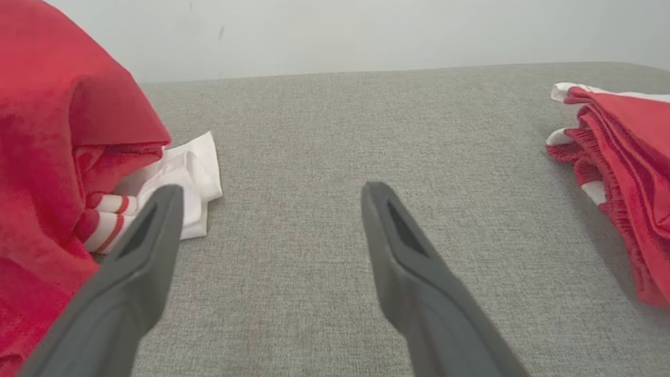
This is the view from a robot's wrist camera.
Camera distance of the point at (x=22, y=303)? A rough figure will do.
Roughly 7 inches.
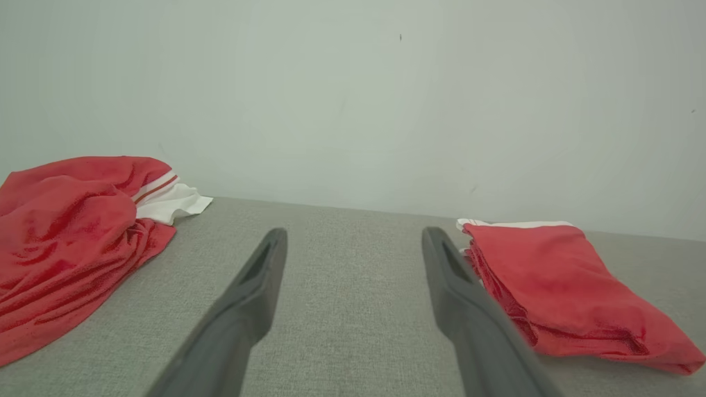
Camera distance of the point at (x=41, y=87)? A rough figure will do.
Roughly 23 inches.
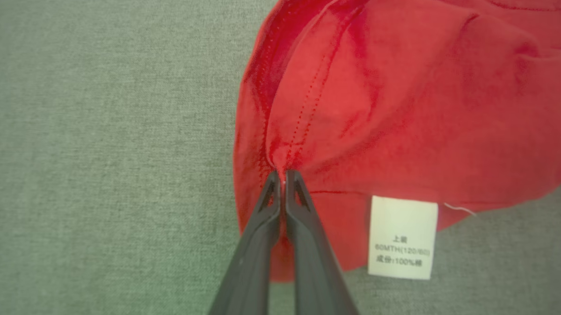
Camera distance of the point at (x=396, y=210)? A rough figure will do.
Roughly 4 inches.
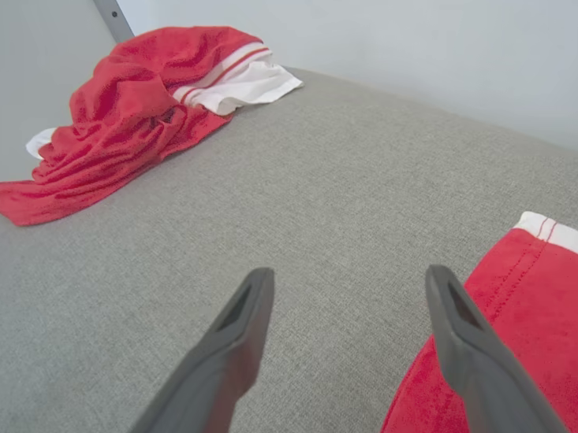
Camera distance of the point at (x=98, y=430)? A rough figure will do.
Roughly 8 inches.
